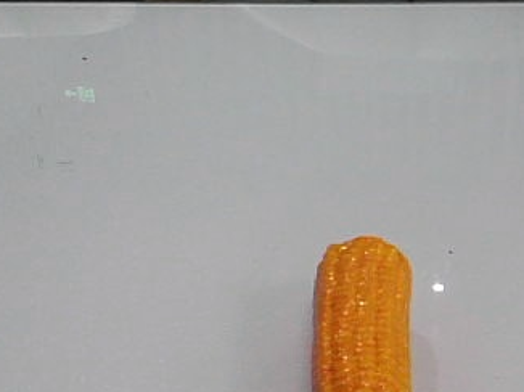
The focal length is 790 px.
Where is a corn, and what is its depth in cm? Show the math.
Location: (362, 298)
Edge pixels: (315, 338), (409, 338)
Apparent size = 409 - 315 = 94 px
Real size ≈ 3.9 cm
Depth = focal length × real size / apparent size = 790 × 3.9 / 94 = 32.8 cm
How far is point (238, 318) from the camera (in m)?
0.398
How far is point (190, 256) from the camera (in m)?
0.446
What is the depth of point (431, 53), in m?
0.708
